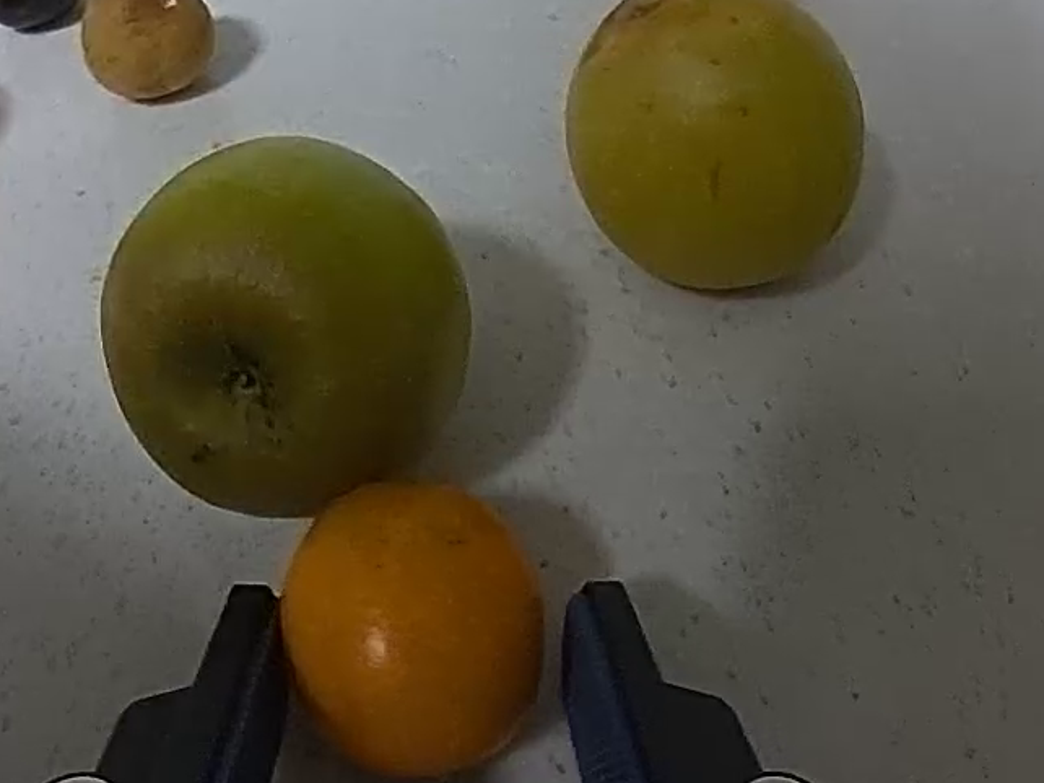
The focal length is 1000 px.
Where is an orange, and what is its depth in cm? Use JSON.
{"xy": [412, 624], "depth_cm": 10.3}
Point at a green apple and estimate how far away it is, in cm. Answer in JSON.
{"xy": [285, 339], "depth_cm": 11.4}
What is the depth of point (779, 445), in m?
0.145
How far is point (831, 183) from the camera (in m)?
0.138
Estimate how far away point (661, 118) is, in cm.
13.7
